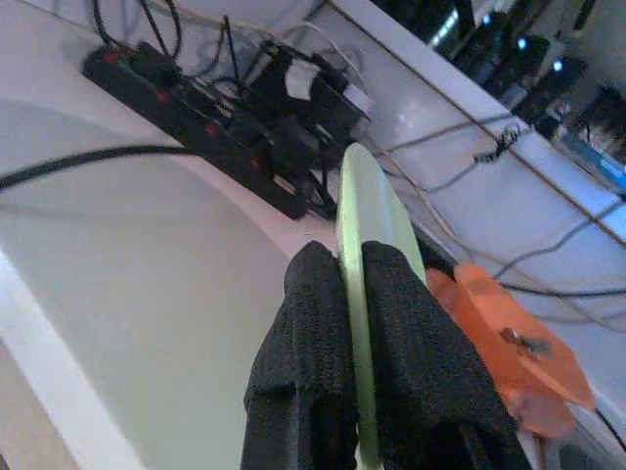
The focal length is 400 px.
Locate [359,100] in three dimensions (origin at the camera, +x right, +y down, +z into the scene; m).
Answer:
(0.059, -0.191, 0.561)

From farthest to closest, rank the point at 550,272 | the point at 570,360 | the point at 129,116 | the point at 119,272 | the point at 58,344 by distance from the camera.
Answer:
1. the point at 550,272
2. the point at 570,360
3. the point at 129,116
4. the point at 119,272
5. the point at 58,344

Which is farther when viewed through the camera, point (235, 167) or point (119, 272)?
point (235, 167)

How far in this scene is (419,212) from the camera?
0.610m

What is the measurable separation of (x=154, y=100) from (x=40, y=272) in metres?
0.233

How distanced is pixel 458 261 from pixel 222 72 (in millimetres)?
438

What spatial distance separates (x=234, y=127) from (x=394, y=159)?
304 millimetres

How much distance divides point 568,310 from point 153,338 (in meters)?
0.544

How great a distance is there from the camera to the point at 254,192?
40.7 cm

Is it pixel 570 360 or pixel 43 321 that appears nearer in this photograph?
pixel 43 321

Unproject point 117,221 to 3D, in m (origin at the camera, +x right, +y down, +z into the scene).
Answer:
(-0.125, -0.009, 0.247)

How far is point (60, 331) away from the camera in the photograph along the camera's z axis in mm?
177

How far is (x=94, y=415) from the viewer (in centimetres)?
16.8

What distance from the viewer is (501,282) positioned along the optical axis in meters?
0.574

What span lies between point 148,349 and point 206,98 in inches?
11.29

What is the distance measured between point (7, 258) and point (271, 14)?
0.541 metres

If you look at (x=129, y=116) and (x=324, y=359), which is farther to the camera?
(x=129, y=116)

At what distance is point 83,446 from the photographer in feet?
0.560

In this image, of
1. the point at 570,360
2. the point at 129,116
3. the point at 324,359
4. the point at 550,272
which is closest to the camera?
the point at 324,359

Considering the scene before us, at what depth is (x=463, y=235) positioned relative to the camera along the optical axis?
594mm

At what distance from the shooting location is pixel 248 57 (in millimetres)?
592

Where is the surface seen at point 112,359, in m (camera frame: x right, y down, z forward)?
(-0.095, 0.057, 0.183)

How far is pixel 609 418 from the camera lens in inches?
21.32
